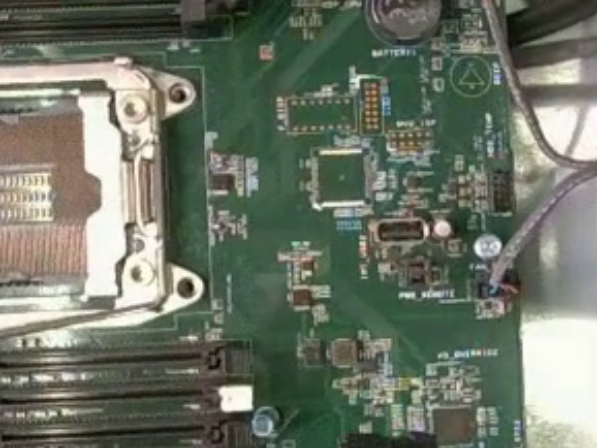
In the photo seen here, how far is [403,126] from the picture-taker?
0.24m

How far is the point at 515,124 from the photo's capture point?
24.1 centimetres

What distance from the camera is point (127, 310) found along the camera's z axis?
9.22 inches

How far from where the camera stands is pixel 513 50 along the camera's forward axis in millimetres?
250

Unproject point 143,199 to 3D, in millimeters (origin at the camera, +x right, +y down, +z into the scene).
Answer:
(-43, -7, 232)

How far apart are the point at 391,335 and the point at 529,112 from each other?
75 mm

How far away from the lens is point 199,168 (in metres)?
0.24

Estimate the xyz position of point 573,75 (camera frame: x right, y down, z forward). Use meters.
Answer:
(0.087, -0.047, 0.253)

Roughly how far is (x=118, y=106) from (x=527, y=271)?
0.426 ft

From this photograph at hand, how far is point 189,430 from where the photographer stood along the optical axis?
232 mm

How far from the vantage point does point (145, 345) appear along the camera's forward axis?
236 millimetres

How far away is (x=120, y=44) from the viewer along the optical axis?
239 millimetres

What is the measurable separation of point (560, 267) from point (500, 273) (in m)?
0.04

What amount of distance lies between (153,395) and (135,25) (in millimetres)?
105

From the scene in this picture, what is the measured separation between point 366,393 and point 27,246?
0.10 meters

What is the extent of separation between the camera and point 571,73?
0.25 metres

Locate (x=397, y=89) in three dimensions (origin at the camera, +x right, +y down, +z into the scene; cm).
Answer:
(2.9, -3.9, 23.7)

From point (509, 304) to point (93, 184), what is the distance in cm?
12.5
